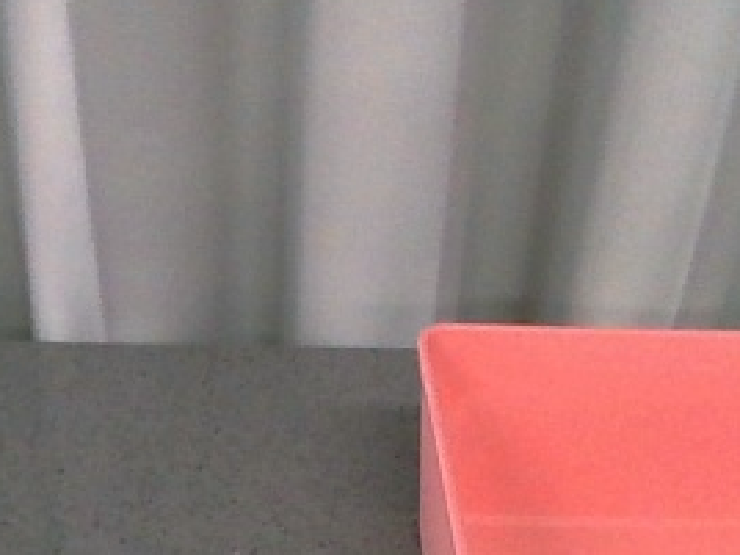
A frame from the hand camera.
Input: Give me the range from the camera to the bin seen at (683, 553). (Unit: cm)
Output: 53.8 cm.
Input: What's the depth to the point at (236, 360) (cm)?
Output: 66.1 cm.
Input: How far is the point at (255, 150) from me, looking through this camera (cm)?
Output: 64.2 cm.
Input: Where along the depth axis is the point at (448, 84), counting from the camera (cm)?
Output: 59.4 cm.
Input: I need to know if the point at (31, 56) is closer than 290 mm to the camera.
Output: No.
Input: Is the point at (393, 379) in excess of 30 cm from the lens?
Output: Yes.
